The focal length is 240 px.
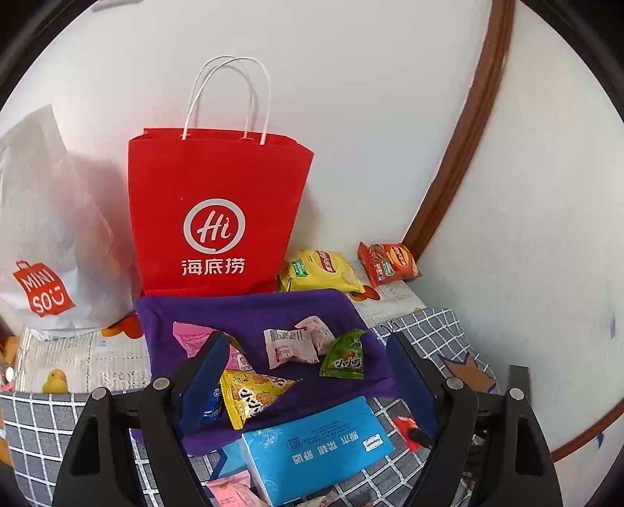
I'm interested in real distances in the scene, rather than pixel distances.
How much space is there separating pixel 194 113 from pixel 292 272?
1.062 feet

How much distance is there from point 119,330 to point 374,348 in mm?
407

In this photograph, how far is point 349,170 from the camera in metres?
0.45

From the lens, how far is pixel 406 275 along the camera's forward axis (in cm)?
62.5

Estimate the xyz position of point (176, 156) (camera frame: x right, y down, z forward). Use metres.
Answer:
(-0.143, -0.126, 0.213)

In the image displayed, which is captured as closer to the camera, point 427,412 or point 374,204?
point 427,412

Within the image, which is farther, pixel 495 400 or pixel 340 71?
pixel 340 71

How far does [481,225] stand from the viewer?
50.8cm

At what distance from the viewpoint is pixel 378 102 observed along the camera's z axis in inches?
14.28

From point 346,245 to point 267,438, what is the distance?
489 mm

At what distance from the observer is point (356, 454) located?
19.6 cm

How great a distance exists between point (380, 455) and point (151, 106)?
0.52 meters

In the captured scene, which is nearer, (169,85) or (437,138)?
(169,85)

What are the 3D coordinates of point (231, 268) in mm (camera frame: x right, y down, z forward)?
(-114, -3, 350)

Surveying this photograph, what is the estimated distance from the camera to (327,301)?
43.9cm

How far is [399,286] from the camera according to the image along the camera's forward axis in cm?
61.0

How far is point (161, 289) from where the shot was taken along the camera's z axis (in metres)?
0.32

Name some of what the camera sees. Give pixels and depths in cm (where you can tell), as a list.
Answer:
- printed fruit mat (78, 358)
- white Miniso bag (50, 254)
- red paper bag (214, 194): 26.7 cm
